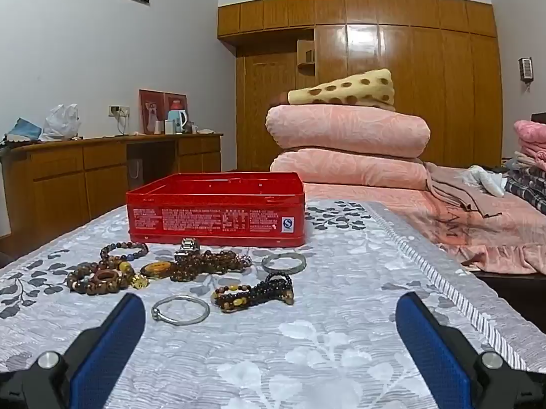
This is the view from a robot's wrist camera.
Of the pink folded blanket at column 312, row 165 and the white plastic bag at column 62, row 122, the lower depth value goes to the pink folded blanket.
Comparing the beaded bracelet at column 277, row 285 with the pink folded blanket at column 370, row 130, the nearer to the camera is the beaded bracelet.
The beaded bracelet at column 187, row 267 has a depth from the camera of three hundred four millimetres.
